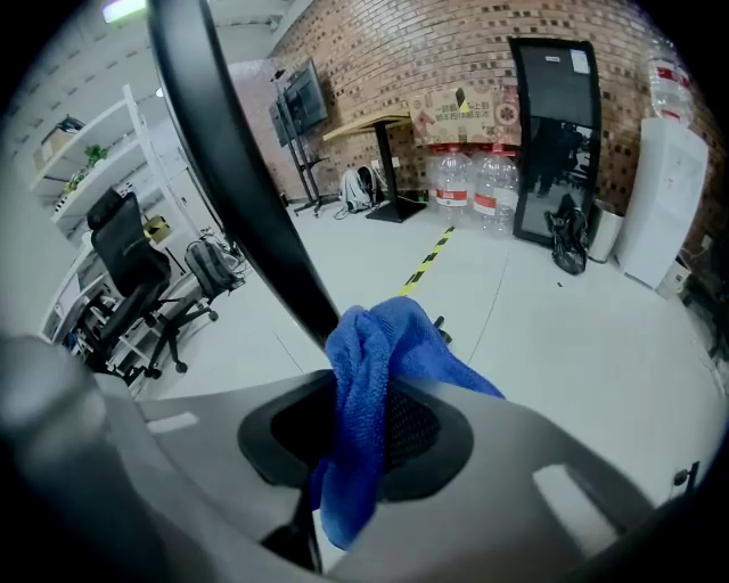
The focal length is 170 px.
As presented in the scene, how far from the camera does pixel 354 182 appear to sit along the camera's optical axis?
1.48 metres

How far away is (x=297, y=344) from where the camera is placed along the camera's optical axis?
66.3 centimetres

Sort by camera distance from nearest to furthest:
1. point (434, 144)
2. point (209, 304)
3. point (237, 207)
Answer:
1. point (237, 207)
2. point (434, 144)
3. point (209, 304)

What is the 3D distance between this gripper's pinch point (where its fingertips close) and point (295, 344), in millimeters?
630

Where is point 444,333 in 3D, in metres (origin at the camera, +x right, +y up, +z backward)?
(0.262, -0.125, -0.483)

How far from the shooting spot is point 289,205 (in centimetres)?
302.0

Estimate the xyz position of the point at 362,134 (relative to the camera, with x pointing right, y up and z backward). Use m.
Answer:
(0.053, 1.517, -1.354)

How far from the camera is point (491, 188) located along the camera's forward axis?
68.2cm

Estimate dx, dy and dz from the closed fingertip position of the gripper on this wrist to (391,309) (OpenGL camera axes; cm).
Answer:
(2.9, 4.1, -0.5)

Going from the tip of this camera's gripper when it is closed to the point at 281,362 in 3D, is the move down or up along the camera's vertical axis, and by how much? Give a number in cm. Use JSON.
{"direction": "down", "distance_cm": 22.3}

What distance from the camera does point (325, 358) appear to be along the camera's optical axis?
58.5 cm

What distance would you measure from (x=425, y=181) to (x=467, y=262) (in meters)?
0.99

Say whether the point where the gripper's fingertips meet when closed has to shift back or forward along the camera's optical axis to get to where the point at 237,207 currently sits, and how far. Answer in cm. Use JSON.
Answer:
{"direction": "back", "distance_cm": 2.1}

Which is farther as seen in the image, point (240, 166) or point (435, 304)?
point (435, 304)

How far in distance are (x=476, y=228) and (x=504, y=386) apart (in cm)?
88.0

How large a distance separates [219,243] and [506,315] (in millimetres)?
2183

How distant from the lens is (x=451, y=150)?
738mm

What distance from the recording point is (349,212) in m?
1.69

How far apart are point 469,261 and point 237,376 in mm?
1161

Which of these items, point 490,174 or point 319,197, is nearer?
point 490,174

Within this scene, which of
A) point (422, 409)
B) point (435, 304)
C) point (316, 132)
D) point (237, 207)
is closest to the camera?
point (422, 409)

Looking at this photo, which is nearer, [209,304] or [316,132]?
[209,304]

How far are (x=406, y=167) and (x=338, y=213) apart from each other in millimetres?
817

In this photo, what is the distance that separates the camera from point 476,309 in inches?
21.63

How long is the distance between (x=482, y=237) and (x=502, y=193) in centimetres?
26.4

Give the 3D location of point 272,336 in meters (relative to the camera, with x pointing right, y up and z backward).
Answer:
(-0.383, -0.204, -0.733)

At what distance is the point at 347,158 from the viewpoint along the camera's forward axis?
65.54 inches
